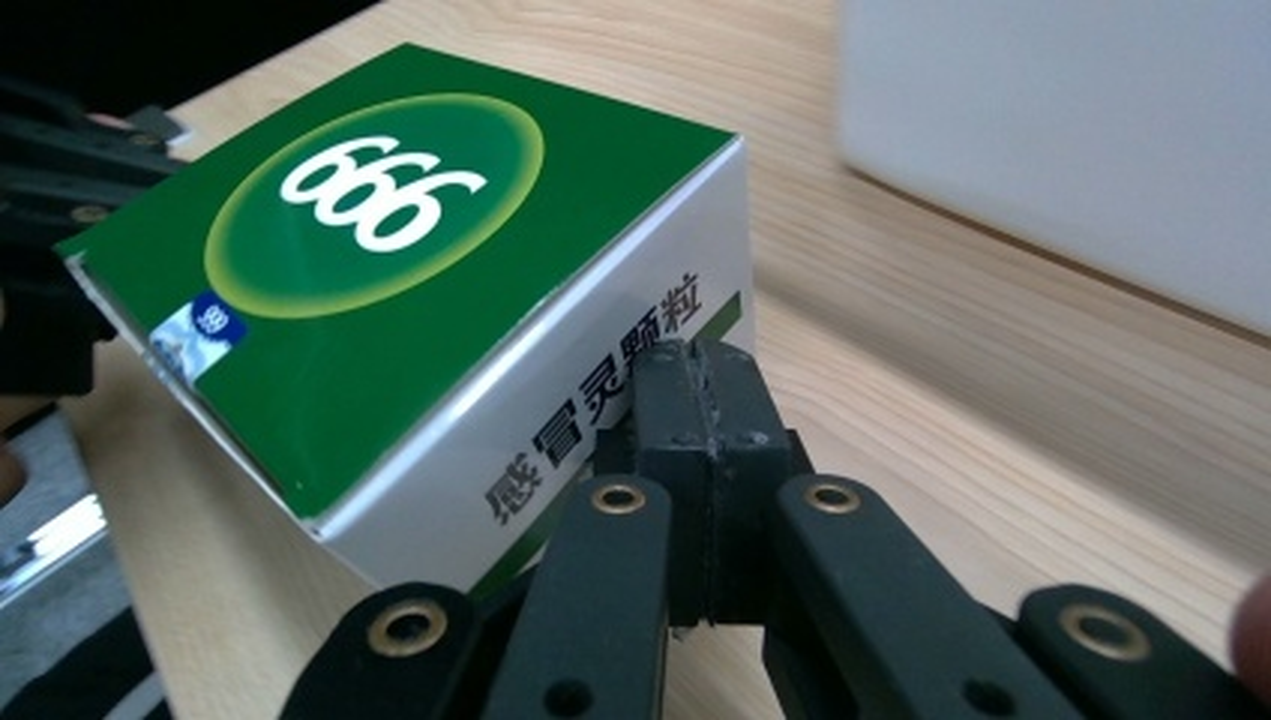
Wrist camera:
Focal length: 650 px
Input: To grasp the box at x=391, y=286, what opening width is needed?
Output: Approx. 8.6 centimetres.
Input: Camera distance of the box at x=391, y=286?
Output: Approx. 9.9 centimetres.
